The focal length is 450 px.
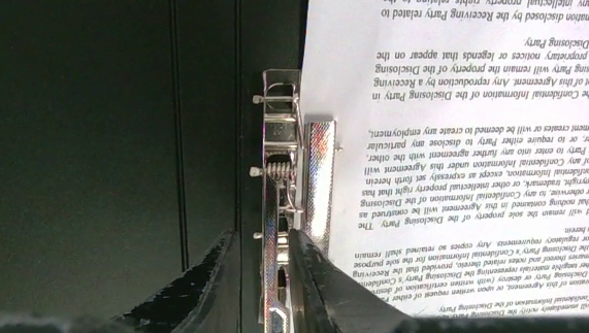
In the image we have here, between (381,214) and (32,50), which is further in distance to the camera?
(381,214)

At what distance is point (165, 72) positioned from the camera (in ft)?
0.455

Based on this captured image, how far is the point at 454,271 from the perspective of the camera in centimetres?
18.4

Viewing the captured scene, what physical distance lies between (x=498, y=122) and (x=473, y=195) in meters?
0.029

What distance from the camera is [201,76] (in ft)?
0.463

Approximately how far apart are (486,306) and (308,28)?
14.0 cm

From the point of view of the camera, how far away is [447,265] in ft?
0.599

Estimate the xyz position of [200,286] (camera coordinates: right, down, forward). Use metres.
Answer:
(-0.020, 0.026, 0.092)

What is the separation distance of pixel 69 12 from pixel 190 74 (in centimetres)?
3.9

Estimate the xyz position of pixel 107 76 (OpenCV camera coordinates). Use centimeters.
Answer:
(-5.8, -2.8, 13.6)

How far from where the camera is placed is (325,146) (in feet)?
0.508

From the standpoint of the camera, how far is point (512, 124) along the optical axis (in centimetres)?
16.7

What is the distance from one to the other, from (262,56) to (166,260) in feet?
0.264

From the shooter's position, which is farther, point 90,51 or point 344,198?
point 344,198

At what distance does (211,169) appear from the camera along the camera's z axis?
15.2 centimetres

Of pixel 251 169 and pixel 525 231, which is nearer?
pixel 251 169

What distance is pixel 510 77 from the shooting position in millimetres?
161
